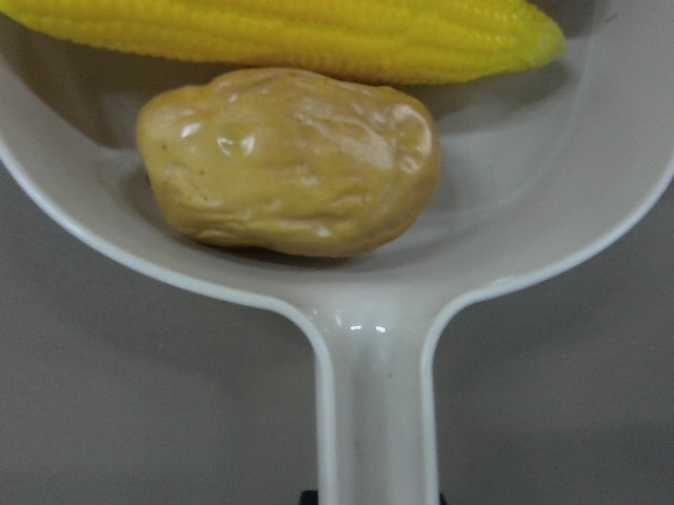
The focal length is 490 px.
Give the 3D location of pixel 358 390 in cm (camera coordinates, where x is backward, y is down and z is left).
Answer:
(-13.1, 3.6, -0.6)

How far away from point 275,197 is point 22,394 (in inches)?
4.85

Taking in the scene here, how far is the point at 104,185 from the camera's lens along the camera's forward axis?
159 millimetres

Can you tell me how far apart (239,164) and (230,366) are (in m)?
0.085

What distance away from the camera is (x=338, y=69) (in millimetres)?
155

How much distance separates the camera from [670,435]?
0.702 ft

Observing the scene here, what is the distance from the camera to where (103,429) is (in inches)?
7.07

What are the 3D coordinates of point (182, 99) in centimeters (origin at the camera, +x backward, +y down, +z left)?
(-13.9, -4.4, 4.4)

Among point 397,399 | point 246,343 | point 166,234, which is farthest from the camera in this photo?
point 246,343

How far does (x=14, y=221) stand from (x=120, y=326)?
5.3 cm

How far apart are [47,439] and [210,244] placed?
0.097 metres

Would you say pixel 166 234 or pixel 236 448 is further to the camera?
pixel 236 448

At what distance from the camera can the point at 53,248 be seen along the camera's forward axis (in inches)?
6.93

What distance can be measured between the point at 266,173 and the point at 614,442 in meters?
0.189

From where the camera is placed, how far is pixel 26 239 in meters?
0.175

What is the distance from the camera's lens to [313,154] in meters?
0.136

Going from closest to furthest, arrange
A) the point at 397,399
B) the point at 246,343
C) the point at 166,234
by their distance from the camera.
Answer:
1. the point at 397,399
2. the point at 166,234
3. the point at 246,343

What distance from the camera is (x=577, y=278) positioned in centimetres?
20.6

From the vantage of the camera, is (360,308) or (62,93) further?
(62,93)

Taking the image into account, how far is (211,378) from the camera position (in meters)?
0.184

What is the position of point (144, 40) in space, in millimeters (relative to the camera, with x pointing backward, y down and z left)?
(-140, -62, 55)

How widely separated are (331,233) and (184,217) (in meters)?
0.043

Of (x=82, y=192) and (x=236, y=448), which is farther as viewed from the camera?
(x=236, y=448)
